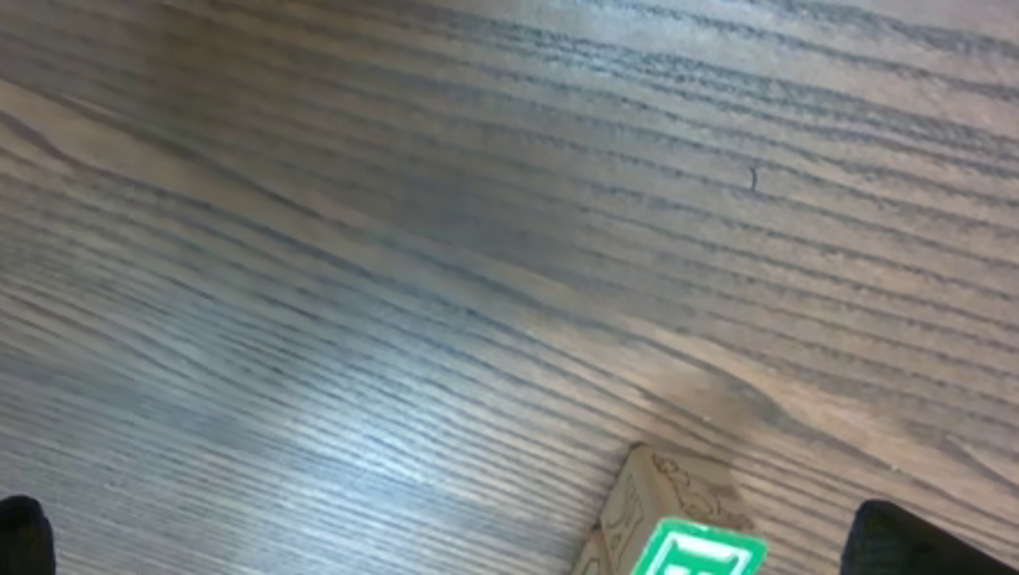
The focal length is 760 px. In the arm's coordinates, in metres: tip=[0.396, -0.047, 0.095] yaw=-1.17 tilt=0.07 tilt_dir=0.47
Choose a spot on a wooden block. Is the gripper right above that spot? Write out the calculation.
Wooden block: at (672, 520)
Going straight down, the gripper lands at: (435, 257)
Gap right in the image ≈ 0.059 m
Gap up in the image ≈ -0.058 m
Image right, in the arm's axes = (cos(yaw), sin(yaw)) = (cos(-1.17), sin(-1.17)) = (0.390, -0.921)
Image up, in the arm's axes = (-sin(yaw), cos(yaw)) = (0.921, 0.390)
Move = gap right * image right + gap up * image up = 0.059 * (0.390, -0.921) + (-0.058) * (0.921, 0.390) = (-0.030, -0.077) m
Target = tip + move = (0.396, -0.047) + (-0.030, -0.077) = (0.366, -0.124) m
Length of the move = sqrt((-0.030)^2 + (-0.077)^2) = 0.083 m
Lined up (within 0.02 m)? 0.083 >= 0.02, so no
